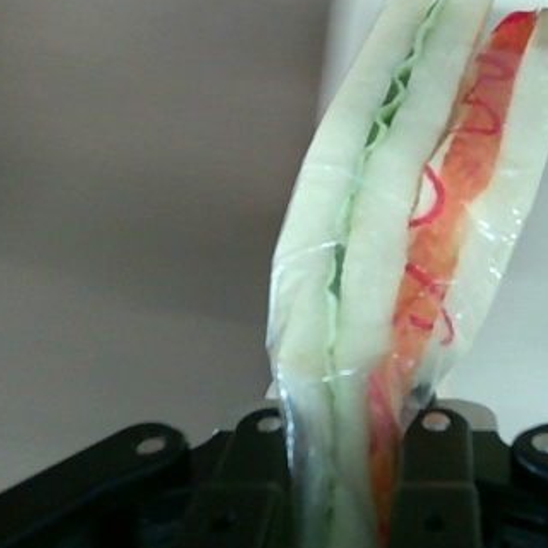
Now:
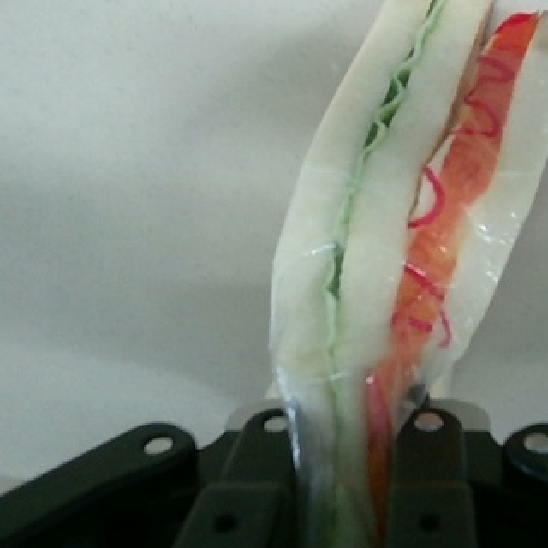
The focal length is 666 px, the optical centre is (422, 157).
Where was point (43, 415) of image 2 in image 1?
hidden
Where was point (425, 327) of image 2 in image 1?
moved
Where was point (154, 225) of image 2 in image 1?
out of view
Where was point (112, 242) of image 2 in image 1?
[523, 301]
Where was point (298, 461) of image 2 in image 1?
on the gripper
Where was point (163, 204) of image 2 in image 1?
out of view
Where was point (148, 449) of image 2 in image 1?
on the gripper
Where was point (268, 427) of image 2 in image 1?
on the gripper
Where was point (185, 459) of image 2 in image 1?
on the gripper
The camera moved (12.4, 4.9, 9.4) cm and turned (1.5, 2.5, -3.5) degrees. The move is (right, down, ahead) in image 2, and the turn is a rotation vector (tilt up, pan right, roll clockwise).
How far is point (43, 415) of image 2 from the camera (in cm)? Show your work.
Same point in image 1: hidden, so can't triangulate
Estimated depth: about 22.5 cm
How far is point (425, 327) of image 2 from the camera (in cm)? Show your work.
Same point in image 1: it moved, so can't triangulate
Estimated depth: about 12.4 cm
